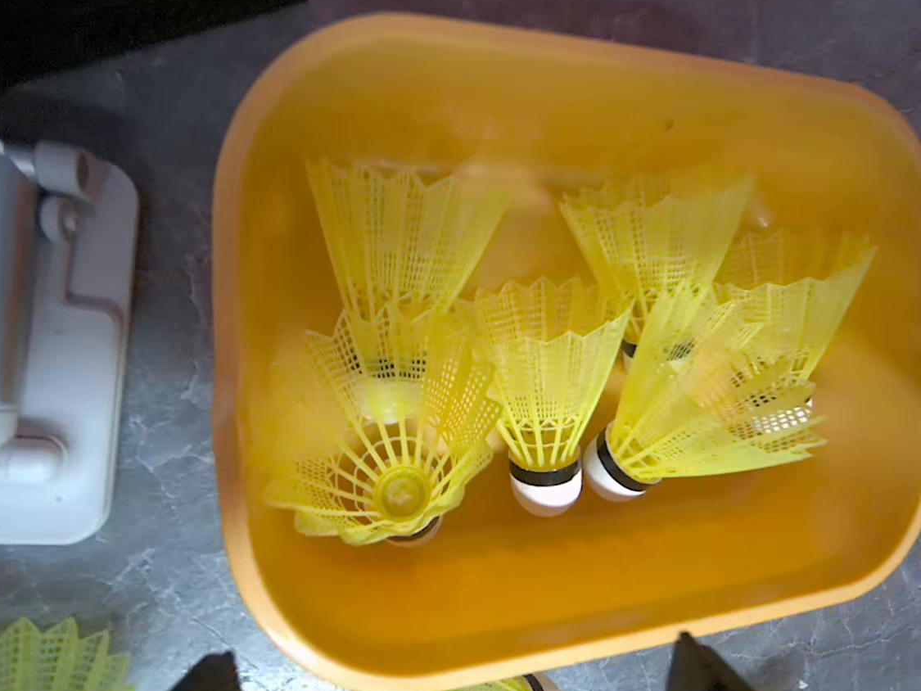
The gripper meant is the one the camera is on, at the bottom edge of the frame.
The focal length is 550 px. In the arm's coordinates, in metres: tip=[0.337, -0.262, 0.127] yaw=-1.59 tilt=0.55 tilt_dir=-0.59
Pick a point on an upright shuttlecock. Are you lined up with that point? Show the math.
Upright shuttlecock: pixel (395, 487)
Spot straight below the gripper: (379, 543)
Offset right in the picture ≈ 0.006 m
Offset up in the picture ≈ 0.014 m
Picture right, in the arm's axes = (cos(yaw), sin(yaw)) = (cos(-1.59), sin(-1.59)) = (-0.019, -1.000)
Picture up, in the arm's axes = (-sin(yaw), cos(yaw)) = (1.000, -0.019)
Move = offset right × picture right + offset up × picture up = 0.006 × (-0.019, -1.000) + 0.014 × (1.000, -0.019) = (0.014, -0.006) m
Goal = tip + move = (0.337, -0.262) + (0.014, -0.006) = (0.351, -0.268) m
Distance to move = √(0.014² + (-0.006)²) = 0.015 m
Lined up (within 0.02 m)? 0.015 < 0.02, so yes
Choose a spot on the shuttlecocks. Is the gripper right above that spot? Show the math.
Shuttlecocks: pixel (545, 381)
Spot straight below the gripper: (379, 543)
Offset right in the picture ≈ 0.049 m
Offset up in the picture ≈ 0.045 m
Picture right, in the arm's axes = (cos(yaw), sin(yaw)) = (cos(-1.59), sin(-1.59)) = (-0.019, -1.000)
Picture up, in the arm's axes = (-sin(yaw), cos(yaw)) = (1.000, -0.019)
Move = offset right × picture right + offset up × picture up = 0.049 × (-0.019, -1.000) + 0.045 × (1.000, -0.019) = (0.044, -0.050) m
Goal = tip + move = (0.337, -0.262) + (0.044, -0.050) = (0.381, -0.312) m
Distance to move = √(0.044² + (-0.050)²) = 0.067 m
Lined up (within 0.02 m)? 0.067 ≥ 0.02, so no
